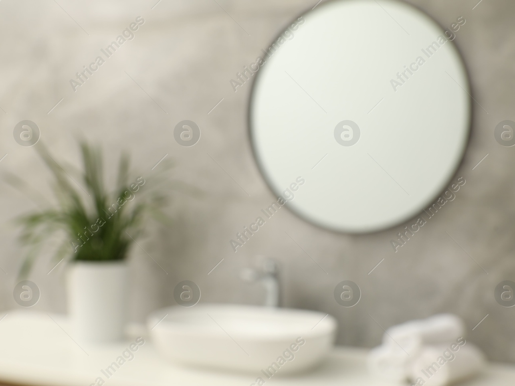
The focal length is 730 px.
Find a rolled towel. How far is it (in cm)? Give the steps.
Position in the image: (425, 333)
Opposite edges: (382, 341), (464, 325)
Apparent size = √((464 − 382)² + (341 − 325)²) = 84 px
Physical size ≈ 17.0 cm
Distance = focal length × physical size / apparent size = 730 × 17.0 / 84 = 147.7 cm
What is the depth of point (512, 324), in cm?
158.8
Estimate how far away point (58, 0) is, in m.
2.003
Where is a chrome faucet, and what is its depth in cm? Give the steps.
Position in the image: (266, 280)
Opposite edges: (260, 261), (280, 305)
Apparent size = √((280 − 260)² + (305 − 261)²) = 48 px
Physical size ≈ 11.1 cm
Distance = focal length × physical size / apparent size = 730 × 11.1 / 48 = 168.8 cm
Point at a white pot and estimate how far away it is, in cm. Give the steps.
Position in the image: (97, 300)
Opposite edges: (96, 261), (98, 342)
Apparent size = √((98 − 96)² + (342 − 261)²) = 81 px
Physical size ≈ 18.8 cm
Distance = focal length × physical size / apparent size = 730 × 18.8 / 81 = 169.4 cm
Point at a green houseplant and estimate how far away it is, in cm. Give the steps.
Position in the image: (92, 237)
Opposite edges: (92, 340), (94, 146)
Apparent size = √((94 − 92)² + (340 − 146)²) = 194 px
Physical size ≈ 46.3 cm
Distance = focal length × physical size / apparent size = 730 × 46.3 / 194 = 174.2 cm
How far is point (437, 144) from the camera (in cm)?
162.3
